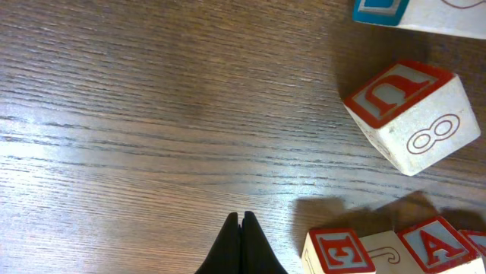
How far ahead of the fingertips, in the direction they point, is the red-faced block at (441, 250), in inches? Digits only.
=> 1.2
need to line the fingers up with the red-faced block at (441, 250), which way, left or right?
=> right
